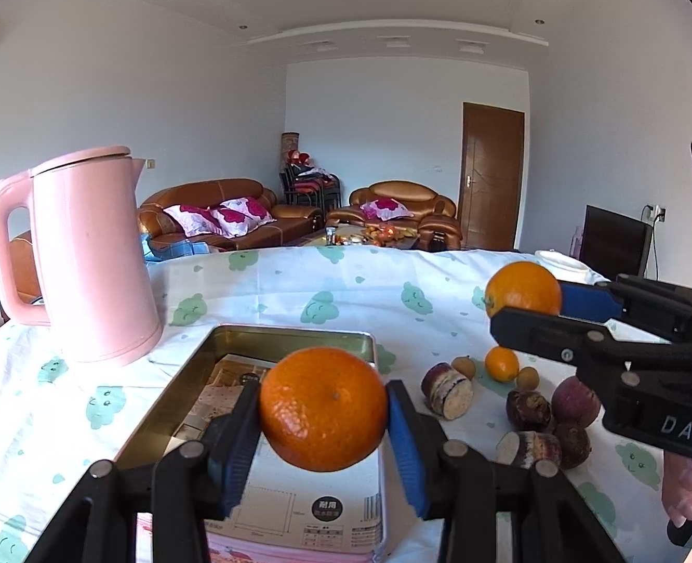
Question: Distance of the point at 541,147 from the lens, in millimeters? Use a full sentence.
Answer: From the lens, the point at 541,147 is about 3113 mm away.

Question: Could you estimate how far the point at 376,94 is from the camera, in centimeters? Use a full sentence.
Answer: In camera coordinates, the point at 376,94 has a depth of 391.2 cm.

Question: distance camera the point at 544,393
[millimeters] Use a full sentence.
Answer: The range from the camera to the point at 544,393 is 262 mm.

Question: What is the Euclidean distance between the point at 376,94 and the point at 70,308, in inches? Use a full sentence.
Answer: The estimated distance from the point at 70,308 to the point at 376,94 is 181.1 in.

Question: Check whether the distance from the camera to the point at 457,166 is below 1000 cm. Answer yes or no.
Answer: Yes.

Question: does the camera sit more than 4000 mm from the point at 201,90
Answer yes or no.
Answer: No.

